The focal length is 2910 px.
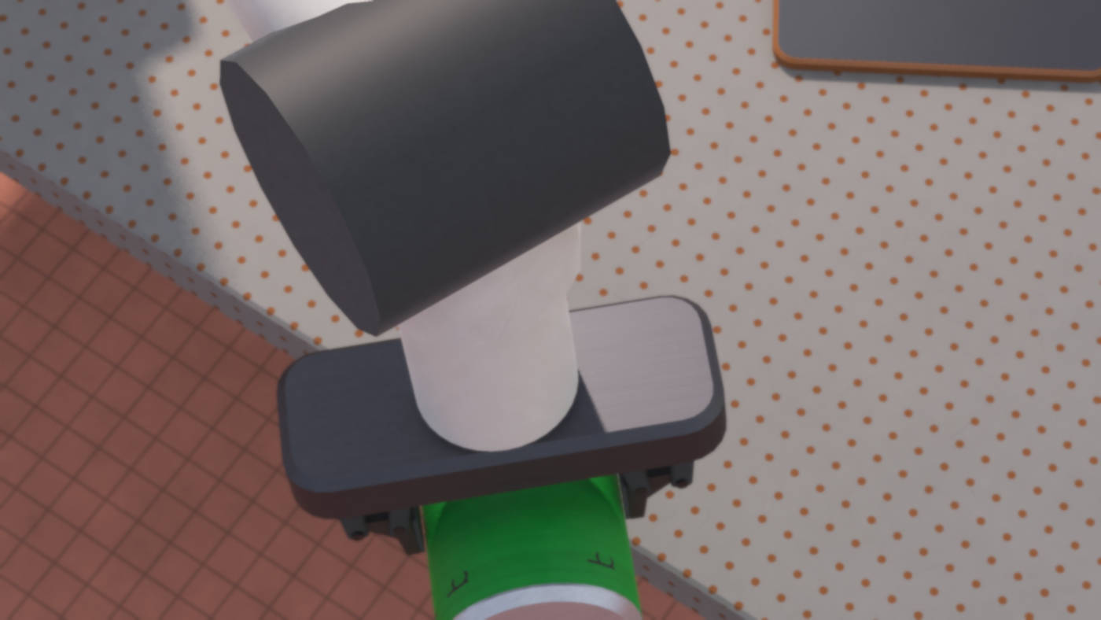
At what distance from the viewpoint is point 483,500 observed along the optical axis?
104.1cm

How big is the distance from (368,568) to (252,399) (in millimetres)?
146

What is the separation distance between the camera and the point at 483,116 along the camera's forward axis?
2.750 ft

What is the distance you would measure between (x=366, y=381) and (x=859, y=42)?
343mm

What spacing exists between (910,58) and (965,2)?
0.038 meters

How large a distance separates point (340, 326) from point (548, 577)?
0.724 ft

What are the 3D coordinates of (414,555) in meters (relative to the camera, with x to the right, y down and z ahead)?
(-0.090, 0.161, 1.908)

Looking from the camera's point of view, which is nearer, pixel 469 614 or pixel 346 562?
pixel 469 614

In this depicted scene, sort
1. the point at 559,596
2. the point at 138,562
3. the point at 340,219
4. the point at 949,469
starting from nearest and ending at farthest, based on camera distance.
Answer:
the point at 340,219 → the point at 559,596 → the point at 949,469 → the point at 138,562

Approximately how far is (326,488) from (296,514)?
93.9 cm

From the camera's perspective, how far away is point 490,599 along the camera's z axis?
3.342 ft

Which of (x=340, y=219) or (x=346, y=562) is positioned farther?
(x=346, y=562)

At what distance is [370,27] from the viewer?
84.5 cm

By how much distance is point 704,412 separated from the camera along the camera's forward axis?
98.9 cm

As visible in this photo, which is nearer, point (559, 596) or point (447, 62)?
point (447, 62)

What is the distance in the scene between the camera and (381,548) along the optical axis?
1.910m

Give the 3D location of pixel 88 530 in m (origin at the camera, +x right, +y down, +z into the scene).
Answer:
(-0.304, 0.145, 1.915)

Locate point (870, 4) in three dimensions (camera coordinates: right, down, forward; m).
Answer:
(0.139, -0.133, 1.262)

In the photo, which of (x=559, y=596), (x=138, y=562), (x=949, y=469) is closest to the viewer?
(x=559, y=596)

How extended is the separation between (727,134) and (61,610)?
0.805 meters

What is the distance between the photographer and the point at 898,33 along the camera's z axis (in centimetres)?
125.5

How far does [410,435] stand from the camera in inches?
39.16

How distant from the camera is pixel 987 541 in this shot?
45.63 inches
